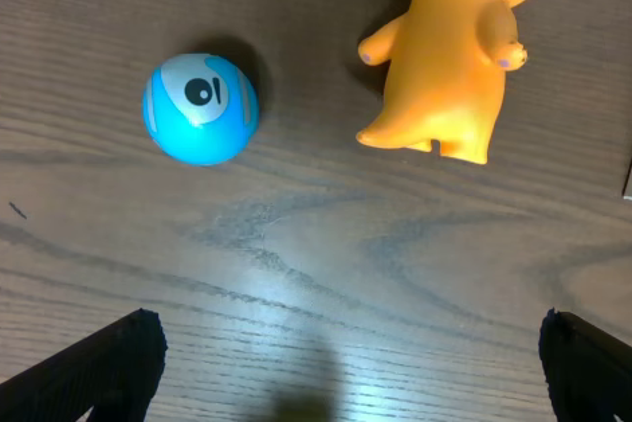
Q1. Measure the width of the blue ball @ (200, 101) from the image. Answer in inches. Roughly is fine. Digits only.
A1. 2

